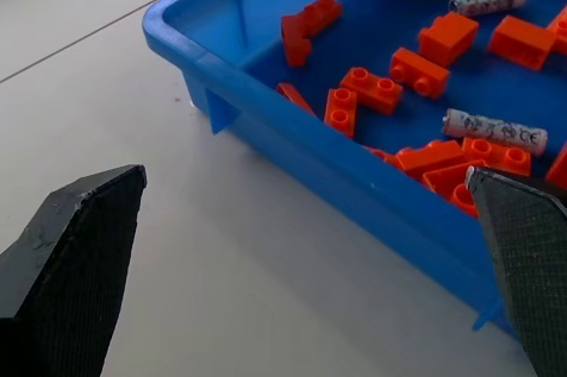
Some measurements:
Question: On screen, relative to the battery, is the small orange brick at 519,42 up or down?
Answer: up

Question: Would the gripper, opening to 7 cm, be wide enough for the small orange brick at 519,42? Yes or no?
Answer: yes

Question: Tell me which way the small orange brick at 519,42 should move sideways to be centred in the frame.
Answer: left

